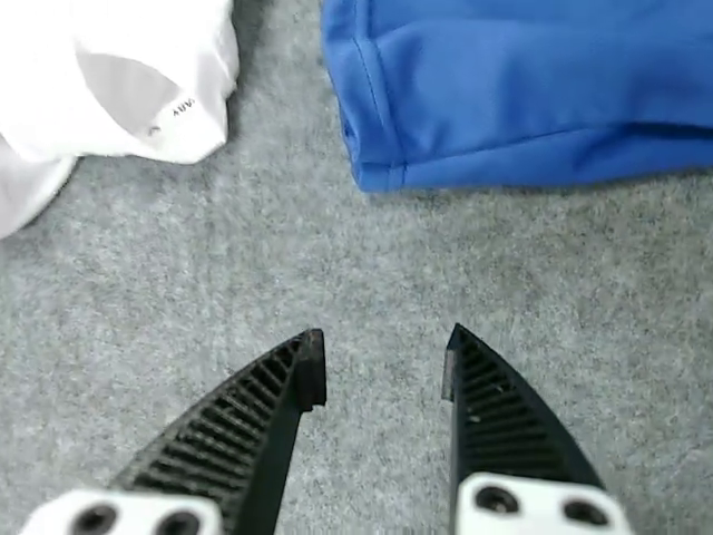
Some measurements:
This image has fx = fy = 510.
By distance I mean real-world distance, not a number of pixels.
straight-line distance pixel column 82, row 417 to pixel column 199, row 244 ... 9.3 centimetres
measured depth of pixel column 82, row 417 ... 22.3 centimetres
pixel column 69, row 251 depth ... 22.2 centimetres
pixel column 226, row 67 camera depth ... 19.7 centimetres
sensor-to-pixel column 371, row 164 distance ... 18.9 centimetres
pixel column 508, row 157 observed depth ... 18.8 centimetres
pixel column 226, row 67–pixel column 508, row 157 distance ... 11.3 centimetres
depth of pixel column 213, row 272 ... 21.3 centimetres
